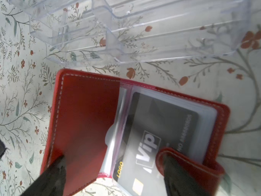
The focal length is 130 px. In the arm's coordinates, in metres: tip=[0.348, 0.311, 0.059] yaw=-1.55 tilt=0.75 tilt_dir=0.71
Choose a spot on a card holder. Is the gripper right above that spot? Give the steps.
Card holder: pixel (85, 116)
Going straight down, the gripper lands at: (134, 150)
Gap right in the picture ≈ -0.023 m
Gap up in the picture ≈ 0.031 m
Picture right, in the arm's axes = (cos(yaw), sin(yaw)) = (cos(-1.55), sin(-1.55)) = (0.021, -1.000)
Picture up, in the arm's axes = (-sin(yaw), cos(yaw)) = (1.000, 0.021)
Move = gap right · picture right + gap up · picture up = -0.023 · (0.021, -1.000) + 0.031 · (1.000, 0.021) = (0.031, 0.024) m
Goal = tip + move = (0.348, 0.311) + (0.031, 0.024) = (0.379, 0.335) m
Distance to move = √(0.031² + 0.024²) = 0.039 m
Lined up (within 0.02 m)? 0.039 ≥ 0.02, so no
